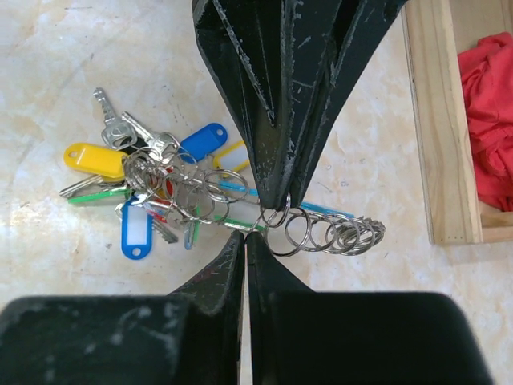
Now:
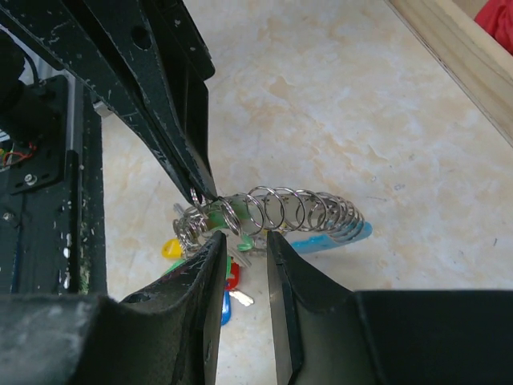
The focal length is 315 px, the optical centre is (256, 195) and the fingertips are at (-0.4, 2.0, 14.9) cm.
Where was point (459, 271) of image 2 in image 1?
[358, 271]
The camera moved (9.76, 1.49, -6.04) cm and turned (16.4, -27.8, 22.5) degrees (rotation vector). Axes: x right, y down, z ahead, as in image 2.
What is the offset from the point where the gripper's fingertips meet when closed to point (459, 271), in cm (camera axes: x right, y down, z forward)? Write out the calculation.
In image 1: (358, 271)
Lens distortion: small
Without the rotation = (358, 271) rotated by (-16.4, 27.8, -22.5) degrees = (672, 318)
Parallax in x = 672 - 459 = 213 px
Pixels from centre = 672 - 256 = 416 px
Depth = (focal length × move right - pixels from centre × move ahead) / parallax = (315 × 9.76 - 416 × (-6.04)) / 213 = (3074.4 - (-2512.64)) / 213 = 5587.04 / 213 = 26.2 cm
Right of the camera ≈ 17.1 cm
Down from the camera ≈ 6.4 cm
Offset = (right, down, depth) - fingertips = (17.1, 6.4, 26.2) - (-0.4, 2.0, 14.9) = (17.5, 4.4, 11.3) cm
Is that point where the fingertips would close? no
